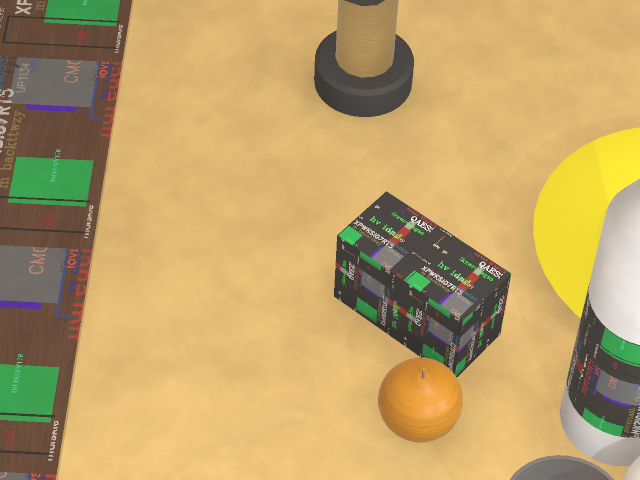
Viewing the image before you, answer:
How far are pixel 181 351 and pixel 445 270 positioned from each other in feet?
0.721

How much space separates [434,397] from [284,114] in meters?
0.358

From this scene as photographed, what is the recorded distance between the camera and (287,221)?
1.509m

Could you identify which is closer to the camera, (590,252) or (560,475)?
(560,475)

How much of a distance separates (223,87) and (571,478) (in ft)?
1.701

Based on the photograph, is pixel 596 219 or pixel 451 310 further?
pixel 596 219

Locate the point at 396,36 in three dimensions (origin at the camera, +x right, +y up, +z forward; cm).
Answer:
(6.8, 18.1, 160.0)

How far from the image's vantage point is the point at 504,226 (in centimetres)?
151.2

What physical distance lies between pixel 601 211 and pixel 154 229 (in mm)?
376

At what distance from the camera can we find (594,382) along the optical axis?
1306 mm

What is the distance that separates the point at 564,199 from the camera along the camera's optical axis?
4.975ft

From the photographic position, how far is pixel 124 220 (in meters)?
1.505

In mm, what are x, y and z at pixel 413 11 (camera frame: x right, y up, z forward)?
(87, 212, 1671)

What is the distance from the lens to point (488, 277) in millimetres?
1375

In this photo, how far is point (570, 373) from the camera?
1.347 meters

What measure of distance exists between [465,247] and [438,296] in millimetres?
53

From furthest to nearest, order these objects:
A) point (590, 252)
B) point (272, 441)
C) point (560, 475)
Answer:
1. point (590, 252)
2. point (272, 441)
3. point (560, 475)

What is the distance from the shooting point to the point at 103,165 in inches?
102.35

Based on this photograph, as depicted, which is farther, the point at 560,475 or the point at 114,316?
the point at 114,316

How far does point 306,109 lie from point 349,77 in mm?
51

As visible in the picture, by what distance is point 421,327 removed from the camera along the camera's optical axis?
4.579ft

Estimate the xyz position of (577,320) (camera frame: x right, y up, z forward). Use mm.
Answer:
(208, -65, 1452)

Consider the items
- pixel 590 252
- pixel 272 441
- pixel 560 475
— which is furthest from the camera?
pixel 590 252
